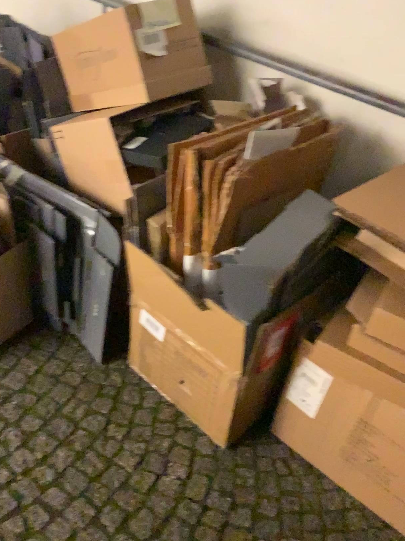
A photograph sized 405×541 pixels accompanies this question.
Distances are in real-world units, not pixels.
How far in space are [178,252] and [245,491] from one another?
2.19 ft

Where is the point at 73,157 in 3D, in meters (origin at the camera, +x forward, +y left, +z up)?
(1.58, 0.39, 0.34)

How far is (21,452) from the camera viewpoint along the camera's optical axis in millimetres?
1410

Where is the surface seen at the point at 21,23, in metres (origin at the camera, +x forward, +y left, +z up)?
(2.27, 0.79, 1.07)

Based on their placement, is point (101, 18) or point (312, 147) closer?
point (312, 147)

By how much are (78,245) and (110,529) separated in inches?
30.4

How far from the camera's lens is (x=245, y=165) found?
3.83 feet

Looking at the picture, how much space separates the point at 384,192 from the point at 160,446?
35.6 inches

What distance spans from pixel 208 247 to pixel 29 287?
0.73m

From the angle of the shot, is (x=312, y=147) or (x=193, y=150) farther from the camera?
(x=312, y=147)

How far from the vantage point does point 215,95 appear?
69.9 inches

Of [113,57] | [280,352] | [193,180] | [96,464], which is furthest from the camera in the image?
[113,57]

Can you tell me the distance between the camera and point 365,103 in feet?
4.75

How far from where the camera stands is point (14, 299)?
5.27ft

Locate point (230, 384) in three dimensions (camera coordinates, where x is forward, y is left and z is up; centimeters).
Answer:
(137, -7, -29)

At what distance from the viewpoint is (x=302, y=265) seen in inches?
45.9

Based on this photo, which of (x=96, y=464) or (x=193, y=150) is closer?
(x=193, y=150)

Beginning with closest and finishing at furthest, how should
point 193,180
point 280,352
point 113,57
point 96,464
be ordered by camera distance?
1. point 193,180
2. point 280,352
3. point 96,464
4. point 113,57

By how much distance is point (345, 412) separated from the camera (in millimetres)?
1312

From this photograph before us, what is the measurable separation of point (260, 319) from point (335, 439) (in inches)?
17.4

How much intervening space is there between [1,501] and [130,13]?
1.47 m

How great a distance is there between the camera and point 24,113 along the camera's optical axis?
172 cm

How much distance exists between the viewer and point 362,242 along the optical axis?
1189 millimetres
